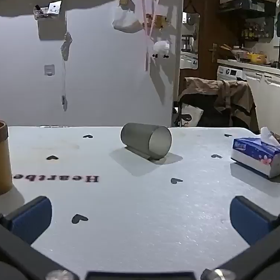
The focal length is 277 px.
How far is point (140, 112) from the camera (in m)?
1.46
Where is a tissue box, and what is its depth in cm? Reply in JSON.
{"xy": [263, 156], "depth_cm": 53.4}
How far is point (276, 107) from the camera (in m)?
2.14
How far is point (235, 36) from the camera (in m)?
3.43
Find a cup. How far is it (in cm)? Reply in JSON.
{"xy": [145, 140], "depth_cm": 60.5}
